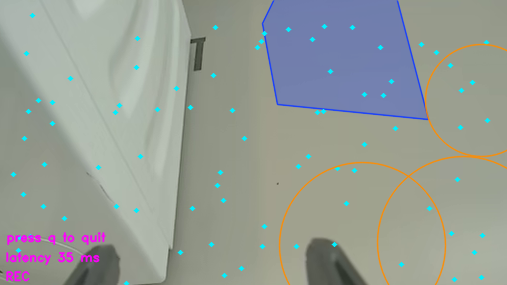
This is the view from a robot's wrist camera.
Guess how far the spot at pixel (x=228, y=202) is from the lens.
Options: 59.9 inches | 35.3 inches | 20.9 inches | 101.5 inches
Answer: 20.9 inches
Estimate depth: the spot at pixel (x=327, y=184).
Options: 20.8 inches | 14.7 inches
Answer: 20.8 inches
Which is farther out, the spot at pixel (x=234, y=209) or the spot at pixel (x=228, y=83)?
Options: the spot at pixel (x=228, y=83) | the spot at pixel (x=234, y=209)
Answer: the spot at pixel (x=228, y=83)
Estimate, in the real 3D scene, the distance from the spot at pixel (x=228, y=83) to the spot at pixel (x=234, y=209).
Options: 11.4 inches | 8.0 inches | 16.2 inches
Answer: 8.0 inches
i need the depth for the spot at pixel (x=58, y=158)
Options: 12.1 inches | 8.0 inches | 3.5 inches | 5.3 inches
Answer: 12.1 inches
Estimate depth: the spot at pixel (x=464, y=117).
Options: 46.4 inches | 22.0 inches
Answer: 22.0 inches
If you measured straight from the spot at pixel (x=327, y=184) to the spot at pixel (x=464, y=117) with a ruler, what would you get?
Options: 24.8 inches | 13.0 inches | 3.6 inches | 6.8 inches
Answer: 6.8 inches
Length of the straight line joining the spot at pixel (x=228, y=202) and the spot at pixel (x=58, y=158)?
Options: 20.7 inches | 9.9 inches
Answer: 9.9 inches
